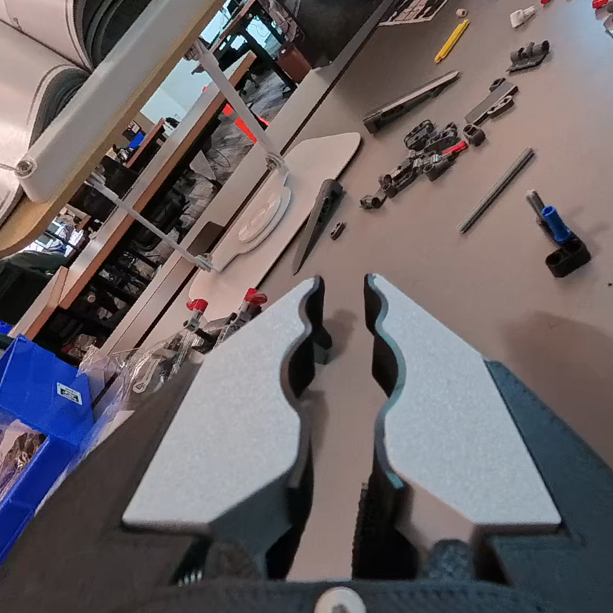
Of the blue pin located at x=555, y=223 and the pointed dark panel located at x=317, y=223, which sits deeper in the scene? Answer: pointed dark panel
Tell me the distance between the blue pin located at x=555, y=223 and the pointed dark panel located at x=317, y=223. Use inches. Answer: 8.3
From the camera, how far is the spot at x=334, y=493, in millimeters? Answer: 189
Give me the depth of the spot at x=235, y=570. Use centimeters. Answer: 5.6
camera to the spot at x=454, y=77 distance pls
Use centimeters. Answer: 32.2
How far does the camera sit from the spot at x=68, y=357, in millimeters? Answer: 2727
